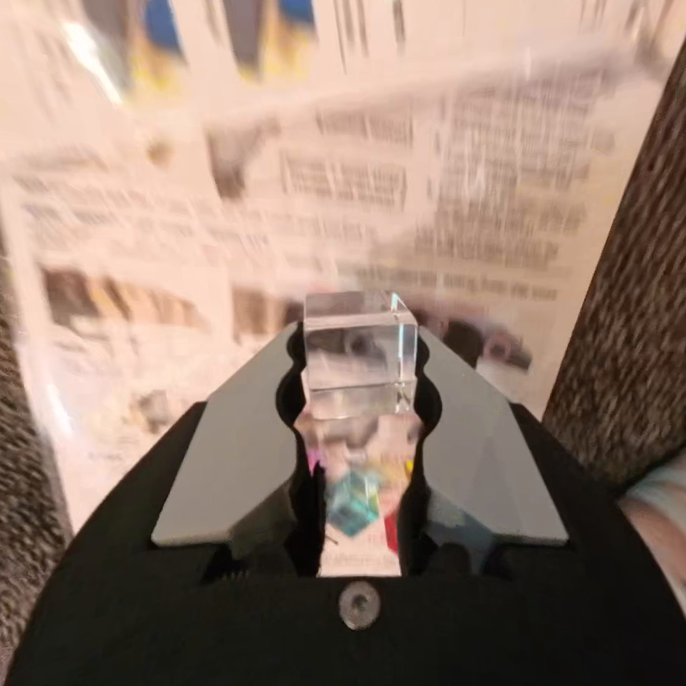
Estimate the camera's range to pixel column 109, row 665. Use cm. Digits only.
4.4

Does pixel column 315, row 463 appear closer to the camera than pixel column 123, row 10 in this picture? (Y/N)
N.

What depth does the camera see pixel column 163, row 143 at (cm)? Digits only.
16.0

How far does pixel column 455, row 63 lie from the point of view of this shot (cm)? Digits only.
14.9

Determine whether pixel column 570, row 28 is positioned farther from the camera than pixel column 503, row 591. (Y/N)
Y.

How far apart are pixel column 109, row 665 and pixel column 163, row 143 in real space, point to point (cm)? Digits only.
17.7

